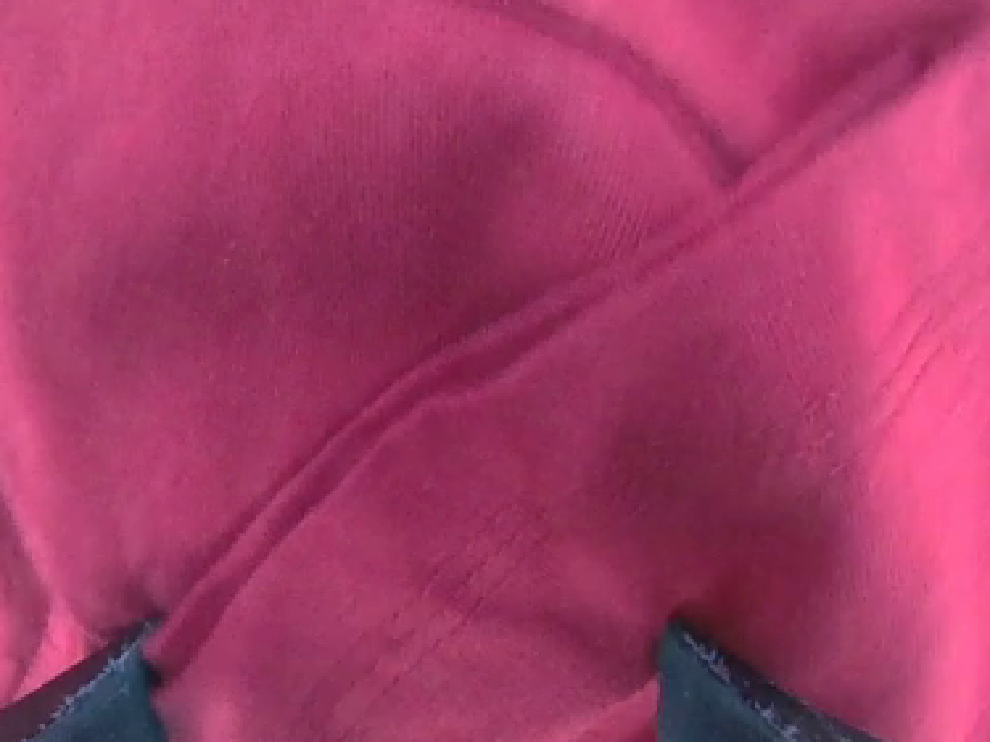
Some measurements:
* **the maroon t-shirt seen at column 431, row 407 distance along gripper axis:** 19 mm.
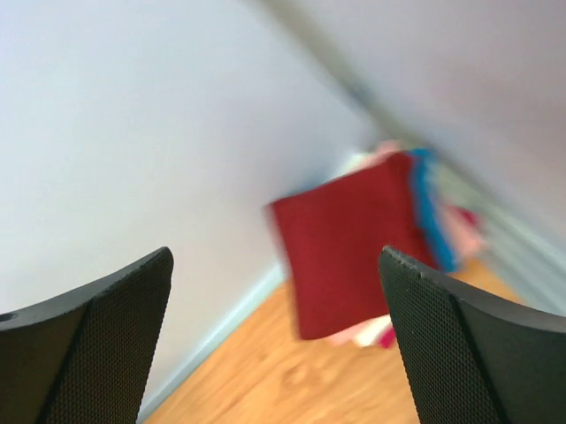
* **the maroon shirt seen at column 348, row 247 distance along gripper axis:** 194 mm.
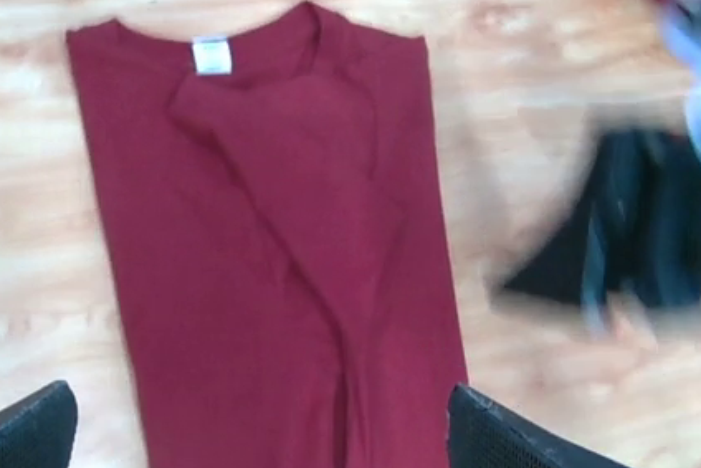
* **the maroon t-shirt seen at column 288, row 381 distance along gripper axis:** 172 mm.
